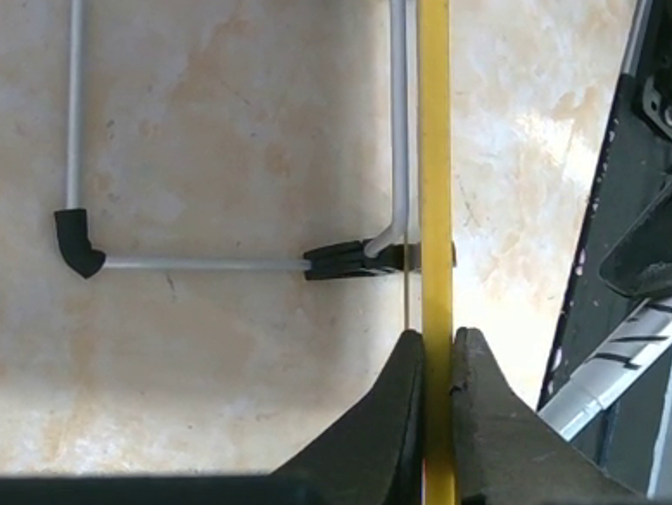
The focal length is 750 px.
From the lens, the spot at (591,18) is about 18.9 in away.
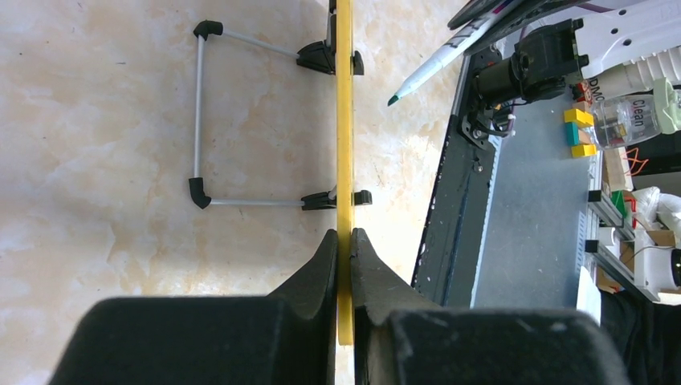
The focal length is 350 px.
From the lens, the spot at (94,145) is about 9.5 in away.
